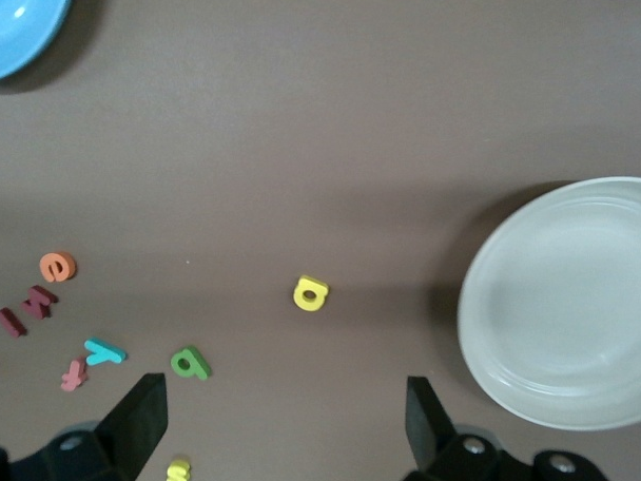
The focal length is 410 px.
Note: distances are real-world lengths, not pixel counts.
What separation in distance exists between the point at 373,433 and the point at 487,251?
0.193 meters

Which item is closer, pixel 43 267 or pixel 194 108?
pixel 194 108

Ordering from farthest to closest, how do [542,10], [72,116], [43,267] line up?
[43,267] → [72,116] → [542,10]

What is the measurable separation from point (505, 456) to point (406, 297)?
0.740 feet

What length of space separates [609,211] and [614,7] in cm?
13.7

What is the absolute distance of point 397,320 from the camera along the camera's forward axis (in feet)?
1.100

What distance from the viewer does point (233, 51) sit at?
11.49 inches

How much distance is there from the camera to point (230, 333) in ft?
1.147

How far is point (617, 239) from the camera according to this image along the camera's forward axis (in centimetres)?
30.2

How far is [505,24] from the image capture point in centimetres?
27.6

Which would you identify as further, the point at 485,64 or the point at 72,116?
the point at 72,116

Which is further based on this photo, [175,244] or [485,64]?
[175,244]

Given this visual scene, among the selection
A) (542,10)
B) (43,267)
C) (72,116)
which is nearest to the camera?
(542,10)

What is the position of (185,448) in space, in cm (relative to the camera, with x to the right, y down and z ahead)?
(-12.8, 19.7, 38.4)

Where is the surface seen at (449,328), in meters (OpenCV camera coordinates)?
(0.105, 0.072, 0.334)

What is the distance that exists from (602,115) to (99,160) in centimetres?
37.6

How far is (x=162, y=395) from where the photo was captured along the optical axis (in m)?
0.146

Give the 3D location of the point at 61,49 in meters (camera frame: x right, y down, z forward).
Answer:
(-0.194, -0.143, 0.299)

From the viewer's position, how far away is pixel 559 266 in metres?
0.310

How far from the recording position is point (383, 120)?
297 mm

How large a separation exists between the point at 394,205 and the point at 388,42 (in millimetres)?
116

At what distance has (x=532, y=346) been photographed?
0.328 meters

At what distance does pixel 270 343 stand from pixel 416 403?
234 millimetres
